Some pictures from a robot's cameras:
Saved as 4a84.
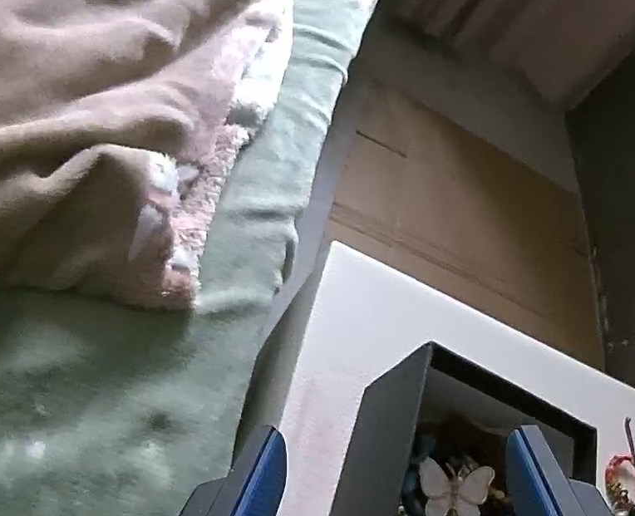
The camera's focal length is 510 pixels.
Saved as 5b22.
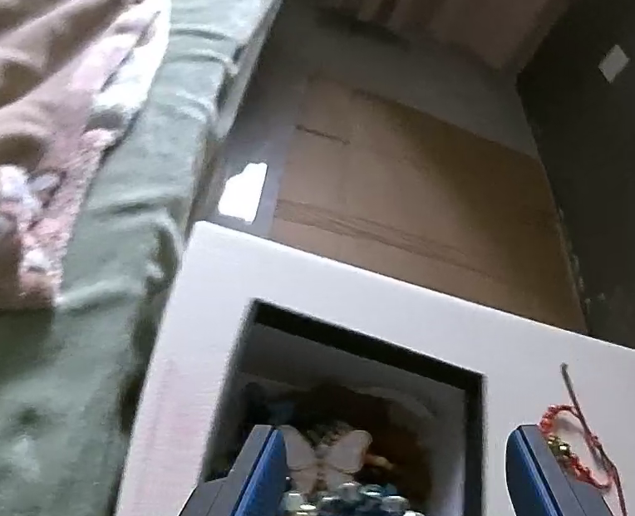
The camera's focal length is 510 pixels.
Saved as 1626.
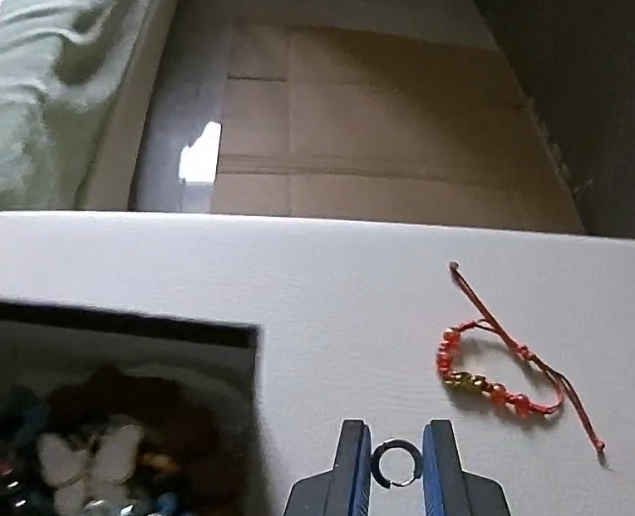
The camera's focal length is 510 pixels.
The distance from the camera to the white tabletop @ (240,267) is 0.226 m.
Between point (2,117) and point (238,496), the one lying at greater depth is point (2,117).
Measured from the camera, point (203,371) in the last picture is 0.162 m away.
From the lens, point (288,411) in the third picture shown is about 0.193 m away.
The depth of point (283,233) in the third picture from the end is 0.295 m.
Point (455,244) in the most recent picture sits 0.250 m from the camera.
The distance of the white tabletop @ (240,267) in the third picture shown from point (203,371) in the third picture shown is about 0.072 m.
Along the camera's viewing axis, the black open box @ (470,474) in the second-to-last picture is 0.179 m out.
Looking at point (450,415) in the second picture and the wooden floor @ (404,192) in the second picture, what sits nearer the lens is point (450,415) in the second picture.
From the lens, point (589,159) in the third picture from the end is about 1.353 m away.
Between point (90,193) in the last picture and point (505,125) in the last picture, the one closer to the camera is point (90,193) in the last picture.
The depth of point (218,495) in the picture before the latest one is 0.089 m.
